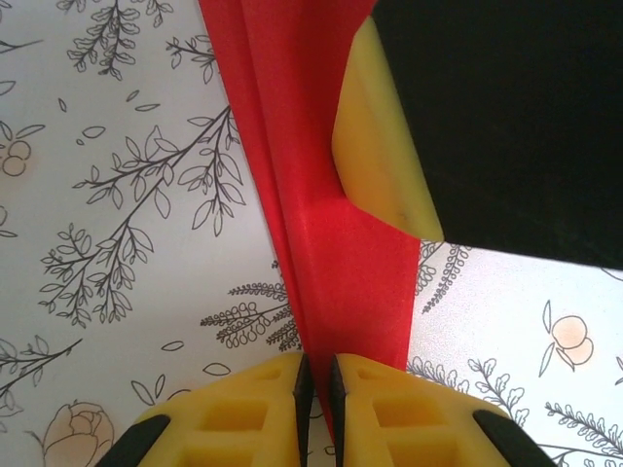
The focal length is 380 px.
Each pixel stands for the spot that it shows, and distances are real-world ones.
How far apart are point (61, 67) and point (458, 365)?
12.3cm

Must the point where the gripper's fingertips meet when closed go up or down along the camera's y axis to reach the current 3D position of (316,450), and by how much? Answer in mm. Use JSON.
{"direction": "down", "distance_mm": 20}

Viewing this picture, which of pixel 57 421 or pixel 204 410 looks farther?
pixel 57 421

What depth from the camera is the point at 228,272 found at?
93 mm

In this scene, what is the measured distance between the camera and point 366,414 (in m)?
0.063

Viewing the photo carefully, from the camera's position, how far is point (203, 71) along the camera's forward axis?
3.67 inches

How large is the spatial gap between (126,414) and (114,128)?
0.229 feet

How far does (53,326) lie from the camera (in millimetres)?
91

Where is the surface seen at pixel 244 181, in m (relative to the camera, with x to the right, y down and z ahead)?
(-0.017, -0.013, 0.094)

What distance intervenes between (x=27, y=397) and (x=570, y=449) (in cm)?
13.7

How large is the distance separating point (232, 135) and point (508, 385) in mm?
95

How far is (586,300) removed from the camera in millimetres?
99

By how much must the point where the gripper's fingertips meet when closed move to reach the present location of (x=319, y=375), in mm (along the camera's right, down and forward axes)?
(-1, 1, 0)

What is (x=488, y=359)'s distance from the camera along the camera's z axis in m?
0.097

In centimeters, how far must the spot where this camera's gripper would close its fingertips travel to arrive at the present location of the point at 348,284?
2.3

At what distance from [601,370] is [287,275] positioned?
0.087m

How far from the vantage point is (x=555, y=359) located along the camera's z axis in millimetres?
99

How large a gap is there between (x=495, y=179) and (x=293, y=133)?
5.4cm

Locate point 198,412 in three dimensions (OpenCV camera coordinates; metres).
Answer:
(-0.020, 0.031, 0.065)

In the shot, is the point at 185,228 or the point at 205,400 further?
the point at 185,228

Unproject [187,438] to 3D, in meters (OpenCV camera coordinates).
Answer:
(-0.019, 0.031, 0.057)

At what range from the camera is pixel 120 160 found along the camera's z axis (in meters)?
0.092

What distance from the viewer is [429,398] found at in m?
0.069

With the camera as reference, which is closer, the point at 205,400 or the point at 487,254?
the point at 205,400

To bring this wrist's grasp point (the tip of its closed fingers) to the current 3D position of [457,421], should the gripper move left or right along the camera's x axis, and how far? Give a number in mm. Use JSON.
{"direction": "right", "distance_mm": 21}
